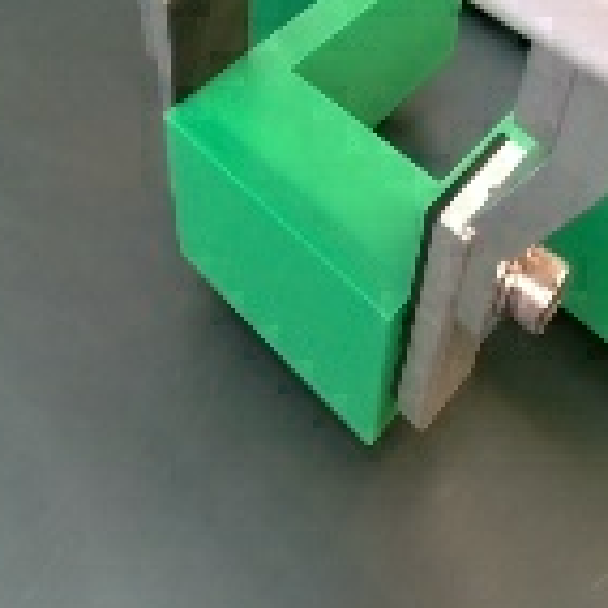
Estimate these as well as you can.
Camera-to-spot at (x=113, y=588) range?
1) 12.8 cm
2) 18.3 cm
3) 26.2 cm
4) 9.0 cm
1
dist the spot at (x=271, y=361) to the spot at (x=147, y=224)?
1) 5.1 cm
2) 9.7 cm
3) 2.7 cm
1
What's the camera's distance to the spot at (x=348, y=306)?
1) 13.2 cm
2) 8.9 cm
1
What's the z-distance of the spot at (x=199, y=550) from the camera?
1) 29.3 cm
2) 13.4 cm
2
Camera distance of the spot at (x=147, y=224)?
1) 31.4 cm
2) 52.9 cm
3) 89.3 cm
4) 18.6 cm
4
